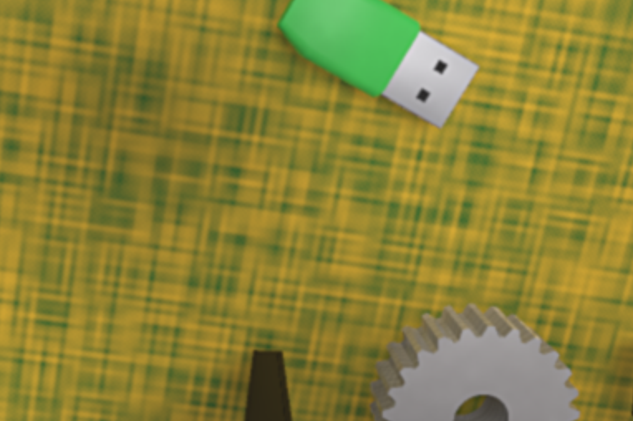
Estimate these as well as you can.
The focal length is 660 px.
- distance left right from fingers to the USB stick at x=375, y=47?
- 1.8 cm left
